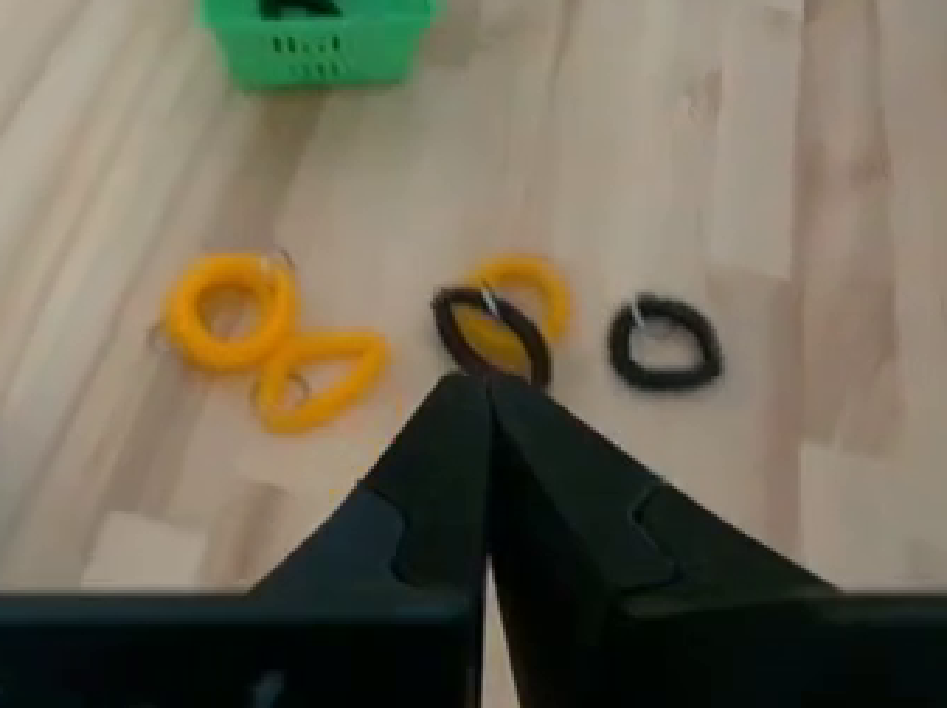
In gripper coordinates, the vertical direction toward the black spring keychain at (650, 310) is down.
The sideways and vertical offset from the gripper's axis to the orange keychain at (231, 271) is 87mm left and 86mm down.
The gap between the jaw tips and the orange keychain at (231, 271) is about 305mm.
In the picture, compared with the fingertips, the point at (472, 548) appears lower.
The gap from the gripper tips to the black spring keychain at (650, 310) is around 327mm.
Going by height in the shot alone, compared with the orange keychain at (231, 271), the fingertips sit lower.
